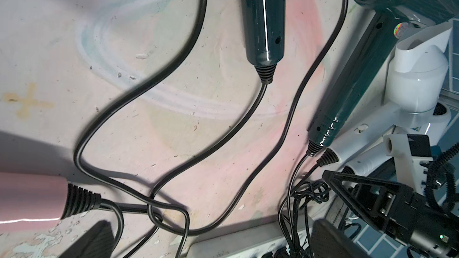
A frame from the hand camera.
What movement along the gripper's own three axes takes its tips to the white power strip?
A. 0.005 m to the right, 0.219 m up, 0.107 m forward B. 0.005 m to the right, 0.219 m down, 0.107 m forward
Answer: B.
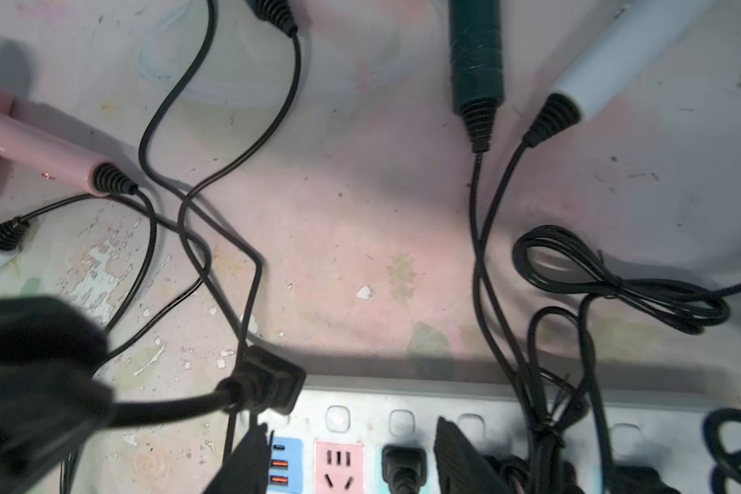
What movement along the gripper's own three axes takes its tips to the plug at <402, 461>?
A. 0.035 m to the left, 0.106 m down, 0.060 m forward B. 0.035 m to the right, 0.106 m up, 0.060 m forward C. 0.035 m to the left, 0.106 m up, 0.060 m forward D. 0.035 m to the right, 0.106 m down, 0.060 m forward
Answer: D.
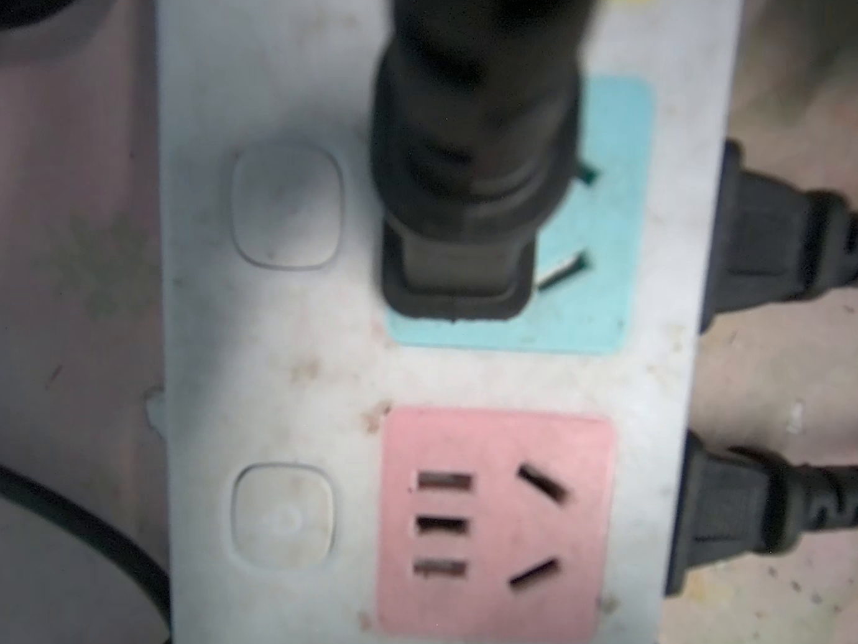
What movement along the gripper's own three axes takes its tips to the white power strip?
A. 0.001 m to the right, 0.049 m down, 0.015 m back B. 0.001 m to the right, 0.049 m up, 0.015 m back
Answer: B.
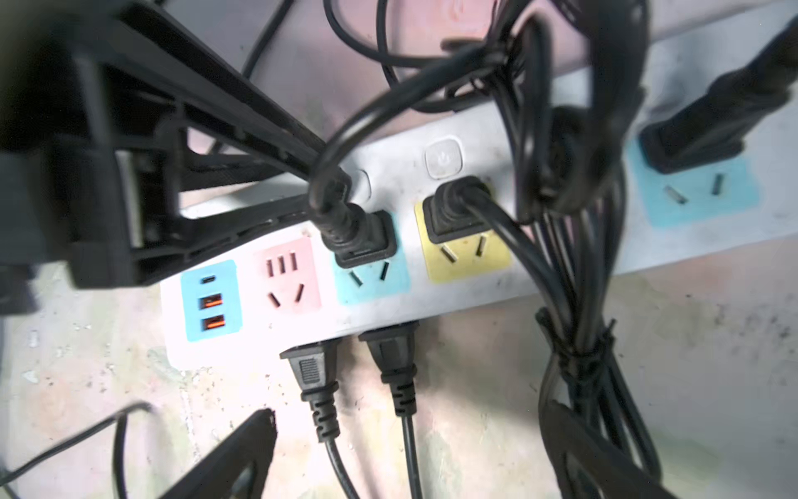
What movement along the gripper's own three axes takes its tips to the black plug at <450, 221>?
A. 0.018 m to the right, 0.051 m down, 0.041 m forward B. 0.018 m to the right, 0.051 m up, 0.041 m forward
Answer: B.
